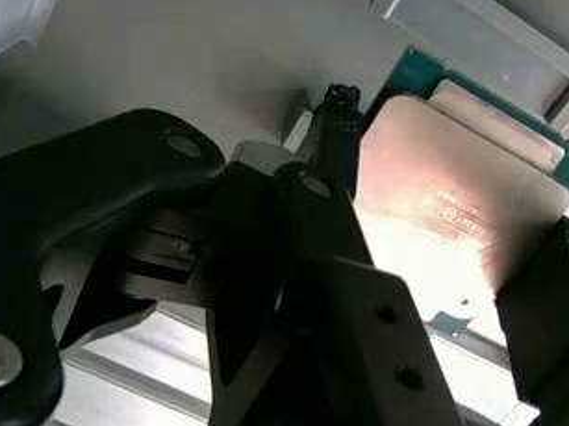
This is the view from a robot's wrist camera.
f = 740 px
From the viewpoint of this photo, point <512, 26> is 6.7 inches away.
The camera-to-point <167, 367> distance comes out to 10.5 inches.
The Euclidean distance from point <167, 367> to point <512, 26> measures 6.6 inches.
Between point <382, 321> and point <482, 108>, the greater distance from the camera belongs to point <482, 108>.
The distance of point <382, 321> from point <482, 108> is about 2.5 inches.
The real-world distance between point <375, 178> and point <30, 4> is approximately 4.1 inches.
